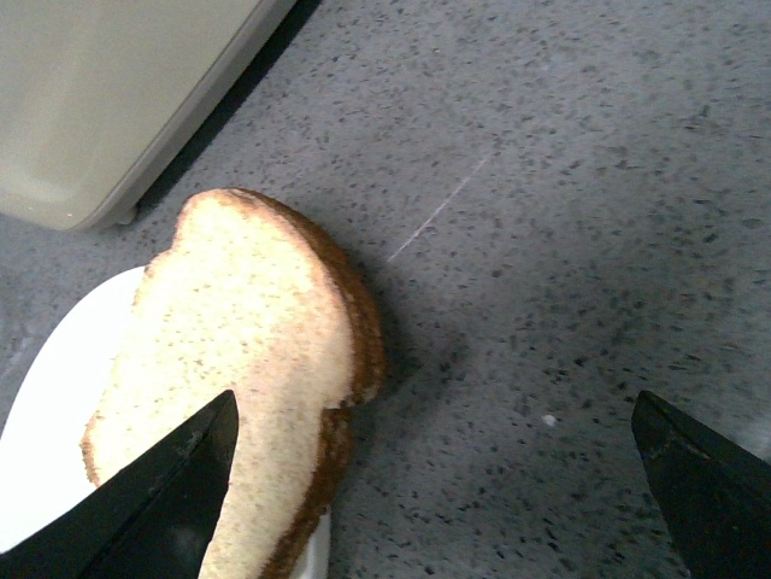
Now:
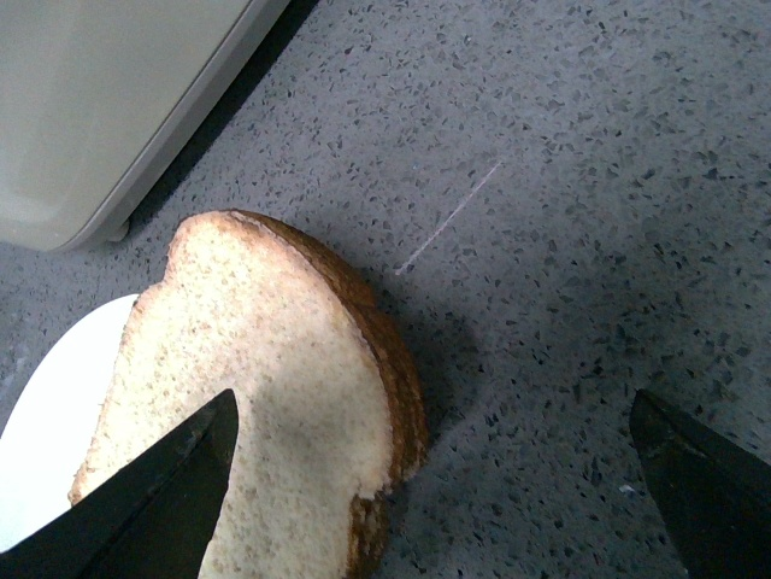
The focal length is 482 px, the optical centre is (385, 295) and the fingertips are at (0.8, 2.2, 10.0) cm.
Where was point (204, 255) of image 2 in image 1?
[207, 226]
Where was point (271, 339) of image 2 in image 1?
[262, 292]
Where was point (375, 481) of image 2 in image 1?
[339, 395]
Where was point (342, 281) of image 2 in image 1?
[320, 243]
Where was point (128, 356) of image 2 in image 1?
[138, 315]
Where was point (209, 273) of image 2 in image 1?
[211, 241]
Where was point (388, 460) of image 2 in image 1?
[350, 377]
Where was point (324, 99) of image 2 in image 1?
[314, 100]
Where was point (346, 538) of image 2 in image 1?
[316, 442]
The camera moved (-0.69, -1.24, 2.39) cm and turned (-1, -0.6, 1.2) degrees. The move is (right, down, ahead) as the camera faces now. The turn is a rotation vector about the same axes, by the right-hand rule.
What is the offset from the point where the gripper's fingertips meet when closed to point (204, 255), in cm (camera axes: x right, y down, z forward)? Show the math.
Match in image 1: (207, 226)
Lens distortion: small
Without the rotation = (207, 226) rotated by (1, 0.6, -1.2) degrees = (211, 221)
Shift in y = 221 - 255 = -34 px
Pixels from centre = 221 - 295 = -74 px
Depth = (focal length * move down - pixels from centre * move ahead) / shift = (482 * (-1.24) - (-74) * 2.39) / (-34) = (-597.68 - (-176.86)) / (-34) = -420.82 / (-34) = 12.4 cm
Right of the camera = (x - centre x) * depth / focal length = (204 - 385) * 12.4 / 482 = -4.7 cm
Down from the camera = (y - centre y) * depth / focal length = (255 - 295) * 12.4 / 482 = -1.0 cm
From the fingertips = (right, down, depth) - fingertips = (-4.7, -1.0, 12.4) - (0.8, 2.2, 10.0) = (-5.5, -3.2, 2.4) cm
Is that point where the fingertips would close? no
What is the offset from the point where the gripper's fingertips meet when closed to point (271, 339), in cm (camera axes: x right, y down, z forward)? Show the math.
Match in image 1: (262, 292)
Lens distortion: small
Without the rotation = (262, 292) rotated by (1, 0.6, -1.2) degrees = (267, 286)
Shift in y = 286 - 339 = -53 px
Pixels from centre = 286 - 295 = -9 px
Depth = (focal length * move down - pixels from centre * move ahead) / shift = (482 * (-1.24) - (-9) * 2.39) / (-53) = (-597.68 - (-21.51)) / (-53) = -576.17 / (-53) = 10.9 cm
Right of the camera = (x - centre x) * depth / focal length = (271 - 385) * 10.9 / 482 = -2.6 cm
Down from the camera = (y - centre y) * depth / focal length = (339 - 295) * 10.9 / 482 = 1.0 cm
From the fingertips = (right, down, depth) - fingertips = (-2.6, 1.0, 10.9) - (0.8, 2.2, 10.0) = (-3.4, -1.2, 0.9) cm
Is that point where the fingertips would close? maybe
